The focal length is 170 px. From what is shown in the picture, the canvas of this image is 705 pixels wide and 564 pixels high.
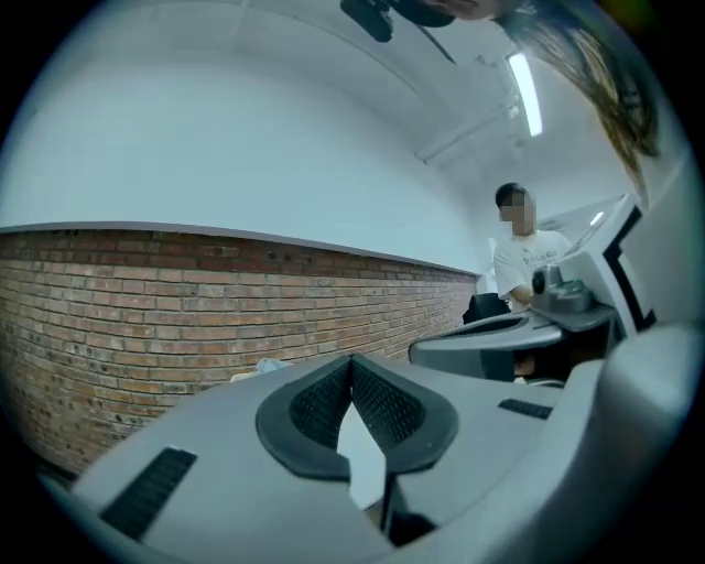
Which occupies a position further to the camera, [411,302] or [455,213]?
[455,213]

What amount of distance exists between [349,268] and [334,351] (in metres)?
0.48

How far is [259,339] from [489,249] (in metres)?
3.58

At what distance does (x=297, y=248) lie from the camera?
817mm

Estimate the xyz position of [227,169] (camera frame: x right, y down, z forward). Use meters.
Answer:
(-0.511, -0.454, 0.525)

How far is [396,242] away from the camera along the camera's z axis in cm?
107.7

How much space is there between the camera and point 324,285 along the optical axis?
34.28 inches

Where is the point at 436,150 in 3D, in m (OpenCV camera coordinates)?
(1.067, -1.566, 1.603)

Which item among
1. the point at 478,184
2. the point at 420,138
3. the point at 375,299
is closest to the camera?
the point at 375,299

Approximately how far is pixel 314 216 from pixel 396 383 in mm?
779

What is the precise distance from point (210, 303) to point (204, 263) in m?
0.17

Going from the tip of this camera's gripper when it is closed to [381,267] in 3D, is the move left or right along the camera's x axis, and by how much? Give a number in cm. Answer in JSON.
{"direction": "right", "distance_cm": 21.5}

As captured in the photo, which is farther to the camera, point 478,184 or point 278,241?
point 478,184

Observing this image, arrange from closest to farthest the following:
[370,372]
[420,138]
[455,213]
1. [370,372]
2. [420,138]
3. [455,213]

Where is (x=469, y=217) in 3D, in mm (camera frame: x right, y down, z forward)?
(2239, -1123, 2605)

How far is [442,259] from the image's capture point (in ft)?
4.87

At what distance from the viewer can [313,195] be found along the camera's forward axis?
0.76m

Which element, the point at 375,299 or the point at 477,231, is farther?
the point at 477,231

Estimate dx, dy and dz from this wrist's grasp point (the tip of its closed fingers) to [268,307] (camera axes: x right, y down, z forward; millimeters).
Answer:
(-372, 82, 581)

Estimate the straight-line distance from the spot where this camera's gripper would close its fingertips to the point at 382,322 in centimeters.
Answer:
101.5

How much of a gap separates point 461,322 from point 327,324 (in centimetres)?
190.7

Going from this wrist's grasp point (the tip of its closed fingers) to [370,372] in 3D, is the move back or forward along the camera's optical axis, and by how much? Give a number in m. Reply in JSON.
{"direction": "back", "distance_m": 0.023}

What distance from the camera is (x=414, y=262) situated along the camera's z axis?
127.2 cm

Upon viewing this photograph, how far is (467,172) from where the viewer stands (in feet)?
7.45

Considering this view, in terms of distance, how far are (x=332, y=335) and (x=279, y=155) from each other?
955mm

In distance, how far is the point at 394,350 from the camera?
3.598ft

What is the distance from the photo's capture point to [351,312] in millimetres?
942
